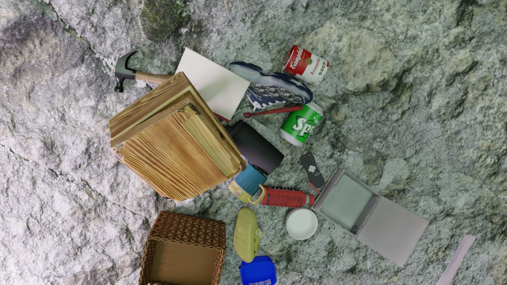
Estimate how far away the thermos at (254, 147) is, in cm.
113.1
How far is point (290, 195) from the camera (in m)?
1.15
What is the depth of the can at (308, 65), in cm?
110.8
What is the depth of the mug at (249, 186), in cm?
114.3
